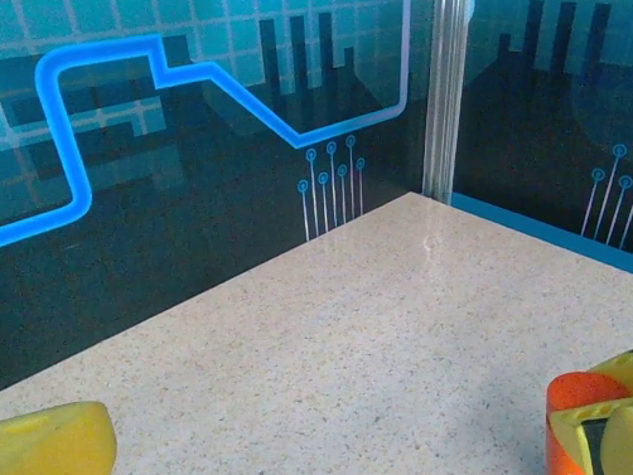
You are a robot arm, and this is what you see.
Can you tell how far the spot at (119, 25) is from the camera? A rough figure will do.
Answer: 457 mm
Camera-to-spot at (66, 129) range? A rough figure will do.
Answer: 457 mm
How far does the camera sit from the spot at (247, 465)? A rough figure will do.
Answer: 399 mm
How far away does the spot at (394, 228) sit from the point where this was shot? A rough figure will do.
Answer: 731 mm
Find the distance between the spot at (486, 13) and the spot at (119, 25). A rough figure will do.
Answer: 496 mm
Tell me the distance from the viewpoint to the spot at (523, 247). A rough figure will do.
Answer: 664 mm
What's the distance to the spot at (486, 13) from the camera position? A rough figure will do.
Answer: 690 mm
